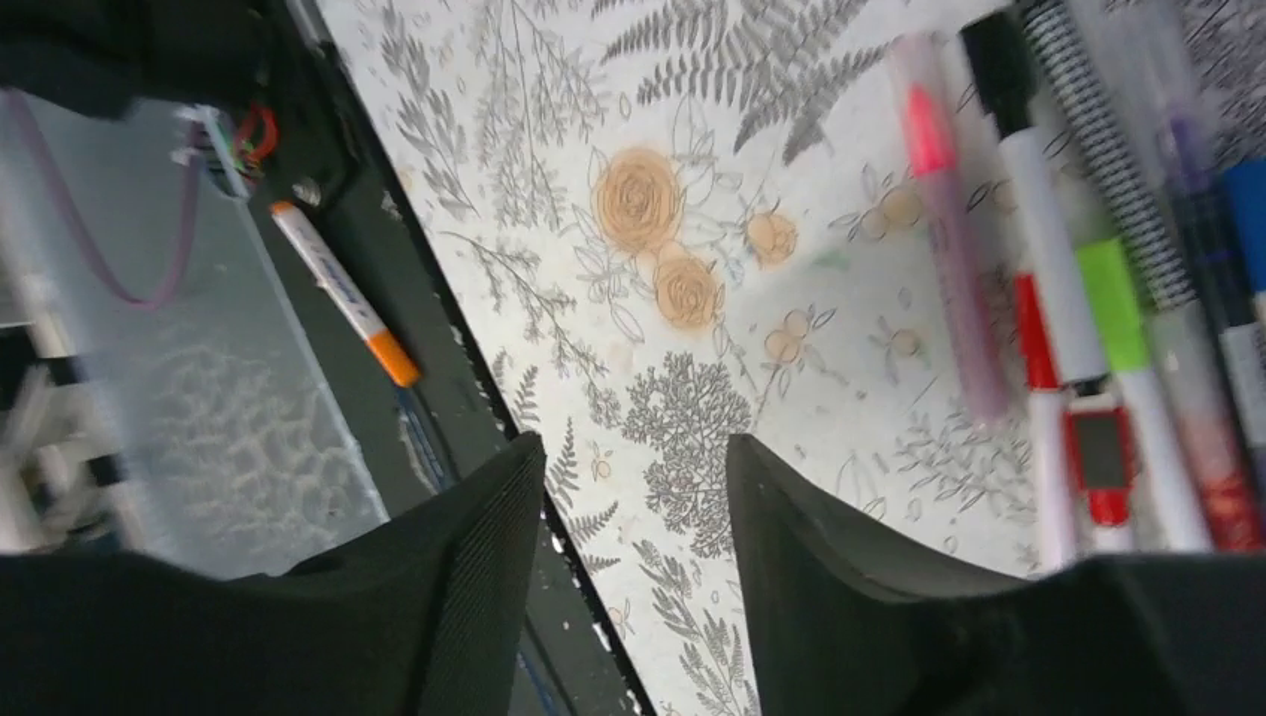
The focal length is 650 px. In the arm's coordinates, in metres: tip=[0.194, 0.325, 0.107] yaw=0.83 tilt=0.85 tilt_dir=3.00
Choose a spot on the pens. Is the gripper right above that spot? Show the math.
Pens: at (1114, 342)
Spot straight below the gripper: (792, 366)
Error right in the picture ≈ 0.092 m
Error up in the picture ≈ 0.018 m
Picture right, in the arm's axes = (cos(yaw), sin(yaw)) = (cos(0.83), sin(0.83)) = (0.675, 0.738)
Picture up, in the arm's axes = (-sin(yaw), cos(yaw)) = (-0.738, 0.675)
Move = error right × picture right + error up × picture up = 0.092 × (0.675, 0.738) + 0.018 × (-0.738, 0.675) = (0.049, 0.080) m
New position = tip + move = (0.194, 0.325) + (0.049, 0.080) = (0.243, 0.405) m
Length of the move = √(0.049² + 0.080²) = 0.094 m
Lined up (within 0.02 m)? 0.094 ≥ 0.02, so no
